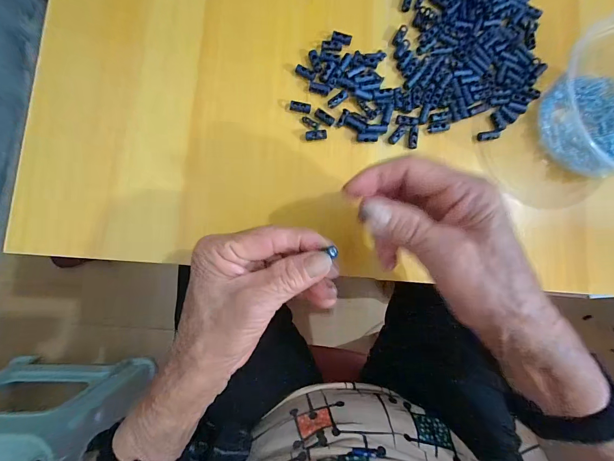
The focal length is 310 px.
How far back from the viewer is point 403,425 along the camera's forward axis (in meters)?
0.288

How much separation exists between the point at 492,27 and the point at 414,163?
22.3 centimetres

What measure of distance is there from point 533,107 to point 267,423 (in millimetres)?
388

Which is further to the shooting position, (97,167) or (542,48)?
(542,48)

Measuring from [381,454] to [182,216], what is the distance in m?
0.255

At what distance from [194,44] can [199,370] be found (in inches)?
10.31

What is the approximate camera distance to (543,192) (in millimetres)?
303

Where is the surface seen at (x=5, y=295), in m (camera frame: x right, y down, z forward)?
(-0.728, 0.157, 0.755)

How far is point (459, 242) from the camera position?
0.167 metres

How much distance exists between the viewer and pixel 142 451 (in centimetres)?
19.9

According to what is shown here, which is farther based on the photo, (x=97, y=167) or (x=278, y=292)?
(x=97, y=167)

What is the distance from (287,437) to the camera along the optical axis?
0.281 meters

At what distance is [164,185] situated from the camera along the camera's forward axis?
0.260 meters

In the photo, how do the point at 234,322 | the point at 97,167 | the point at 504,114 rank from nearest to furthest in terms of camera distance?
the point at 234,322
the point at 97,167
the point at 504,114

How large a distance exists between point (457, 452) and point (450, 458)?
1.2 centimetres

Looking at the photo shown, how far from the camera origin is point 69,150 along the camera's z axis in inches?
10.12

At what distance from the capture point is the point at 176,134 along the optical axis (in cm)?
26.3

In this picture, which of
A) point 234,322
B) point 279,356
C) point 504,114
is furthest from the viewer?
point 279,356

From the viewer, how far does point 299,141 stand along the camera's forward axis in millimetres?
274

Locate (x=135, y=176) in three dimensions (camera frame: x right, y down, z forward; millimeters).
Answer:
(-142, -45, 260)

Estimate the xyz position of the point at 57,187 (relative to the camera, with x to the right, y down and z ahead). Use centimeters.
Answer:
(-20.0, -3.4, 25.2)

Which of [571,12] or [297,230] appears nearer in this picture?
[297,230]
